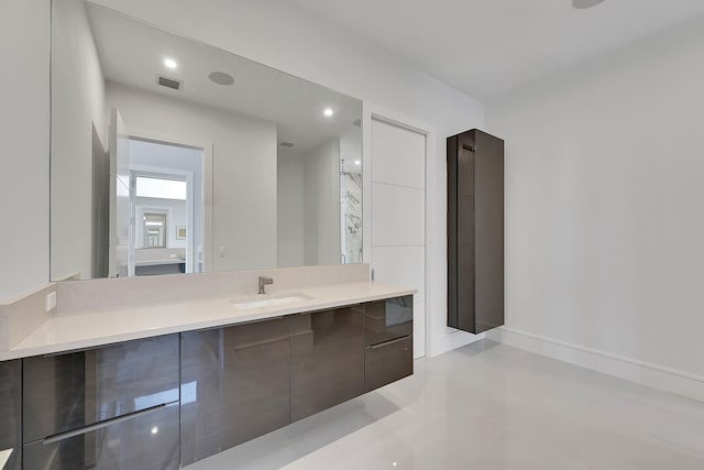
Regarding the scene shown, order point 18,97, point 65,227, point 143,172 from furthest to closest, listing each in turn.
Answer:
point 143,172, point 65,227, point 18,97

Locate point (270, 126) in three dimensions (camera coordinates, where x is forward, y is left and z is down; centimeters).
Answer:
(206, 60, -79)

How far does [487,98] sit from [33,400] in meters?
4.38

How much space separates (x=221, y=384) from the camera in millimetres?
1273

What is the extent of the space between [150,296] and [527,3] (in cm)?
325

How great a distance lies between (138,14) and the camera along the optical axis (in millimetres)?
1608

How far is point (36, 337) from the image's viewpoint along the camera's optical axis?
3.36ft

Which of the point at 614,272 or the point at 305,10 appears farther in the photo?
the point at 614,272

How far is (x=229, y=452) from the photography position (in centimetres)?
166

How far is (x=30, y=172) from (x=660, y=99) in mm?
4256

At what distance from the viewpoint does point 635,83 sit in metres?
2.54

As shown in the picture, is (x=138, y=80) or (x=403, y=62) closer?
(x=138, y=80)

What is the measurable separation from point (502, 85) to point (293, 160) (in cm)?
267

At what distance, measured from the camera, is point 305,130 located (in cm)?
223

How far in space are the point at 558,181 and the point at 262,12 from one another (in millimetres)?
3171

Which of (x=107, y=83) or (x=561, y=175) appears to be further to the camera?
(x=561, y=175)

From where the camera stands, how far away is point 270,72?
204cm

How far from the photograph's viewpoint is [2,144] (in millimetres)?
1031

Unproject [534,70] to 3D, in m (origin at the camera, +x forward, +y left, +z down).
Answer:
(2.97, -1.91, -1.72)

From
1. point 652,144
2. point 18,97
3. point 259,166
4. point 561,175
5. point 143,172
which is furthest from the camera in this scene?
point 561,175

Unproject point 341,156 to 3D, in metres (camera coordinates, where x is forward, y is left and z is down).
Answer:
(2.42, 0.09, -0.67)

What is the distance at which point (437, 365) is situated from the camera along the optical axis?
9.27ft

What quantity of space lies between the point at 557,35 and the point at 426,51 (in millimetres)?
1100
